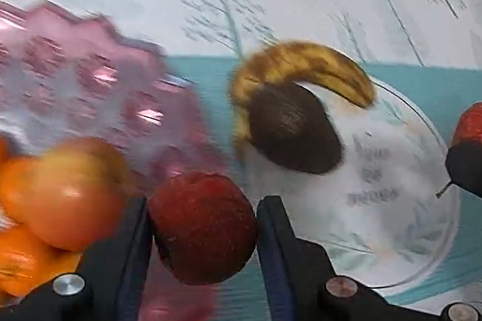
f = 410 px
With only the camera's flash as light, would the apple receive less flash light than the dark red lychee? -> yes
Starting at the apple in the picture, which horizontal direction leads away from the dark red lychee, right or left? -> left
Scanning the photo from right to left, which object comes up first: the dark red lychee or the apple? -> the dark red lychee
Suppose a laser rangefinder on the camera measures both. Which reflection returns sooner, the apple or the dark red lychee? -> the dark red lychee
